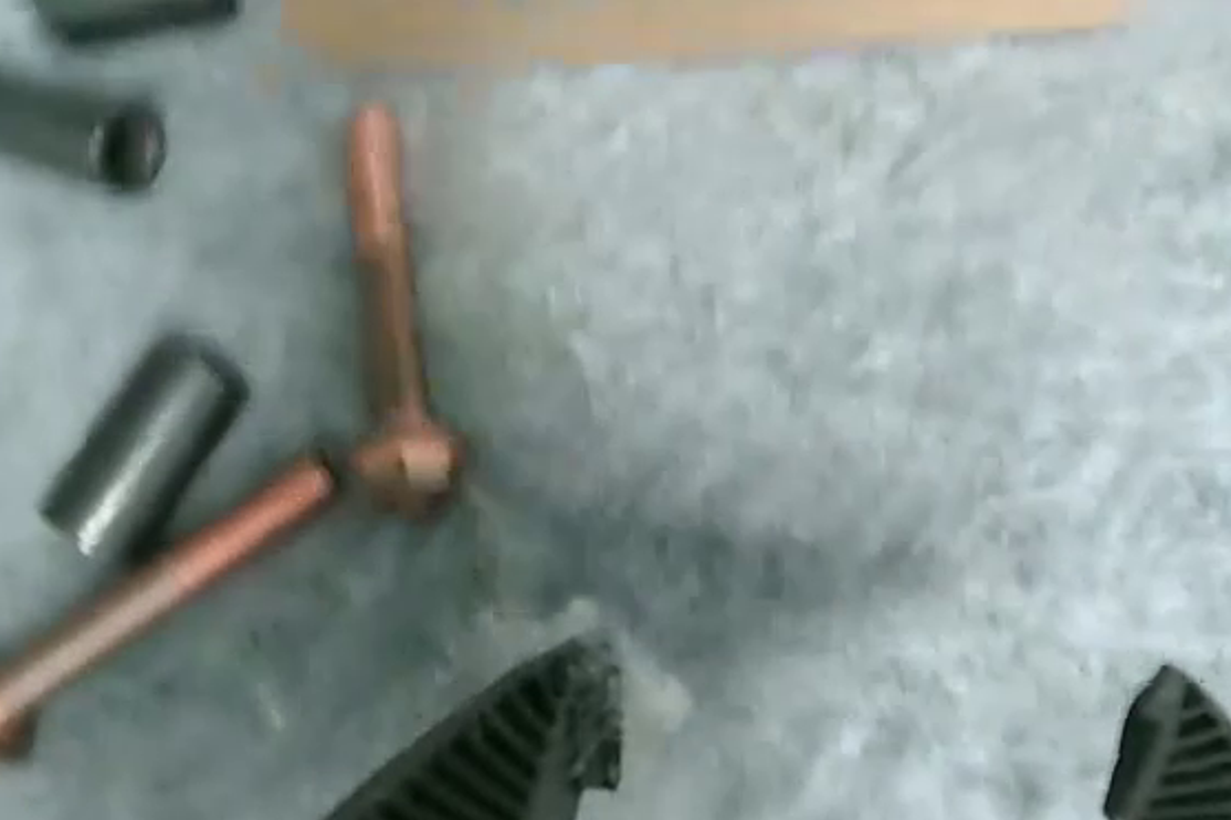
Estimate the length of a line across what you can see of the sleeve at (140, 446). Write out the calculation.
Physical span: about 1.8 cm
Edge pixels: (97, 417), (190, 480)
Apparent span = sqrt((190 - 97)^2 + (480 - 417)^2) = 112 px
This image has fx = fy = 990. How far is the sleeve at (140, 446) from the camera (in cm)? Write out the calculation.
Distance = focal length * physical span / apparent span = 990 * 1.8 / 112 = 15.9 cm
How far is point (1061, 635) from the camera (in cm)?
16.2
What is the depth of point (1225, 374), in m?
0.171
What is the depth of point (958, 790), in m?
0.158
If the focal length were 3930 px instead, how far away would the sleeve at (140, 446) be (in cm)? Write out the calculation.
Distance = focal length * physical span / apparent span = 3930 * 1.8 / 112 = 63.2 cm
